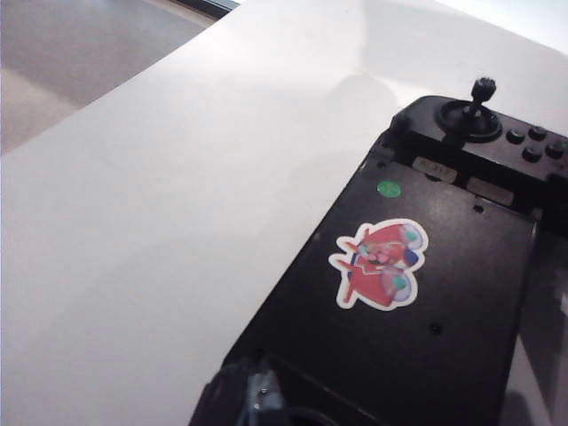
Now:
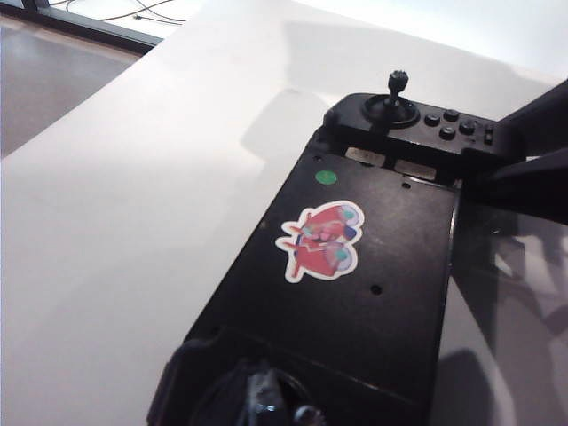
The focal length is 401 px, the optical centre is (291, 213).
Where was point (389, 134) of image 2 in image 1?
[464, 147]
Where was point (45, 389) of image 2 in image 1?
[80, 378]
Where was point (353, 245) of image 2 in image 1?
[414, 273]
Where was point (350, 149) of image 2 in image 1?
[418, 159]
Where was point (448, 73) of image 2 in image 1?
[532, 77]
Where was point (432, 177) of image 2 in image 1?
[509, 202]
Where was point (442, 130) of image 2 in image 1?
[526, 149]
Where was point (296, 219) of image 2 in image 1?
[353, 235]
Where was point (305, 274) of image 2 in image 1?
[358, 300]
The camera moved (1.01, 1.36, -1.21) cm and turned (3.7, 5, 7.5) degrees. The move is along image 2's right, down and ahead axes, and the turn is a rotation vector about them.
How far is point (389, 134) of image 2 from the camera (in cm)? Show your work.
Same point in image 1: (464, 147)
Lens distortion: small
Without the rotation = (464, 147) rotated by (-3.7, -5, -7.5) degrees = (415, 156)
Shift in x = 415 - 389 = 26 px
Pixels from centre = 415 - 291 = 124 px
Depth = (focal length × move right - pixels from centre × move ahead) / shift = (401 × 1.01 - 124 × (-1.21)) / 26 = (405.01 - (-150.04)) / 26 = 555.05 / 26 = 21.3 cm
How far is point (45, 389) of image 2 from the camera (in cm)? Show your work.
Same point in image 1: (80, 378)
Lens distortion: small
Without the rotation = (80, 378) rotated by (-3.7, -5, -7.5) degrees = (53, 450)
Shift in y = 450 - 389 = 61 px
Pixels from centre = 450 - 213 = 237 px
Depth = (focal length × move down - pixels from centre × move ahead) / shift = (401 × 1.36 - 237 × (-1.21)) / 61 = (545.36 - (-286.77)) / 61 = 832.13 / 61 = 13.6 cm
